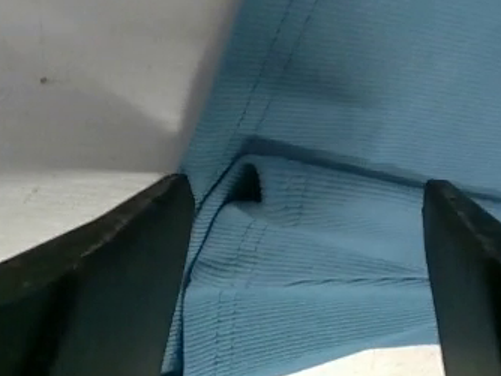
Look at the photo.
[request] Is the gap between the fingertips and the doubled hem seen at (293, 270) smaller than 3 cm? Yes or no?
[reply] no
